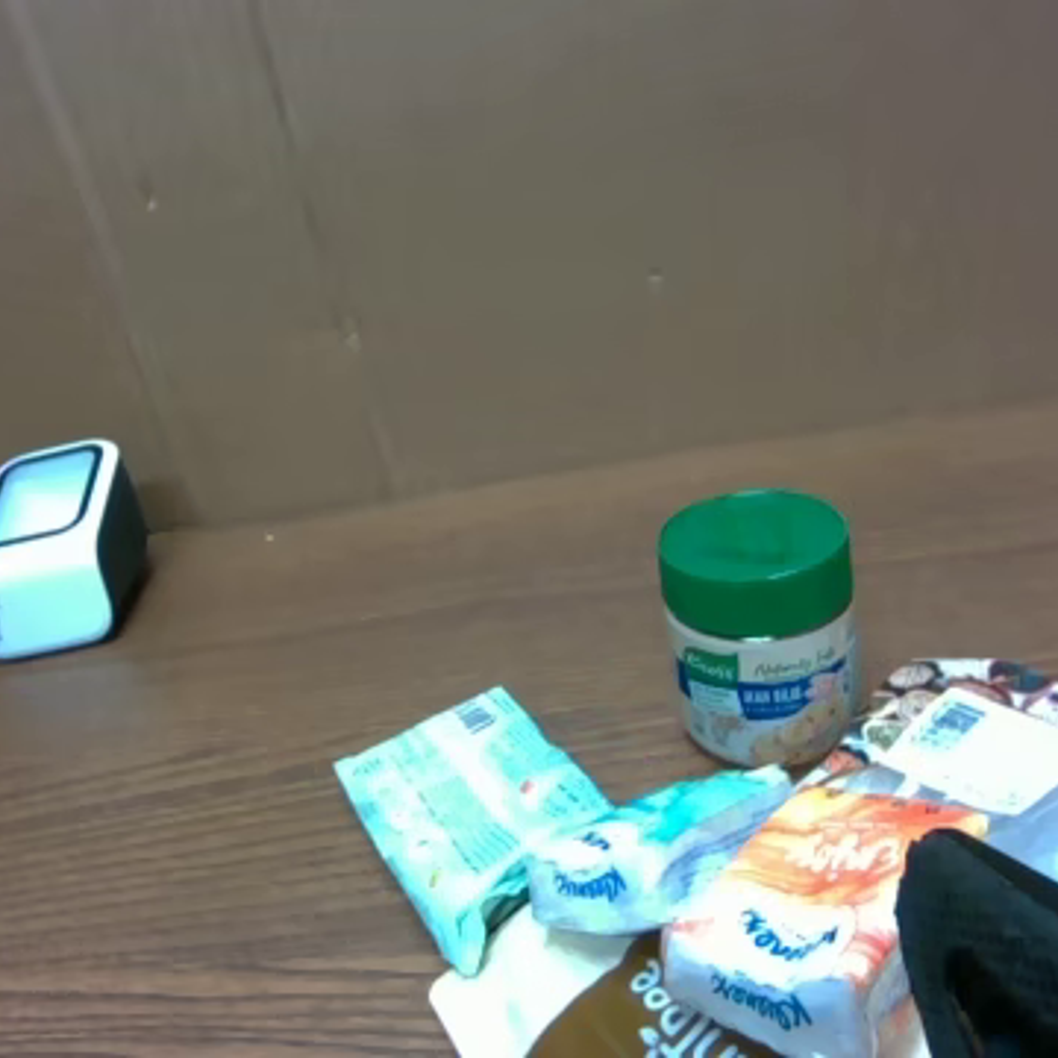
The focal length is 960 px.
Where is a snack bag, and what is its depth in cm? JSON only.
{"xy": [786, 965], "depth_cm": 20.6}
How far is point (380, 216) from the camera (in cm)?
57.3
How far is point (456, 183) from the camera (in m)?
0.558
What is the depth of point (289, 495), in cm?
67.1
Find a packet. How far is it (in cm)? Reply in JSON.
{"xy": [465, 789], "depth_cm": 34.6}
